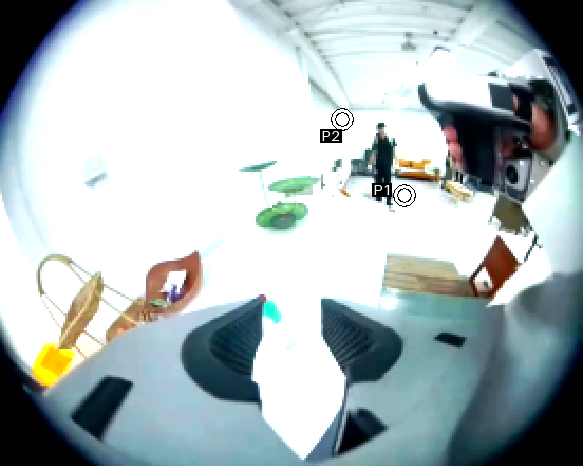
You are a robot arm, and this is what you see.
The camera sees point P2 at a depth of 392 cm.
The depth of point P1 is 304 cm.
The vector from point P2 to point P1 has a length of 335 cm.
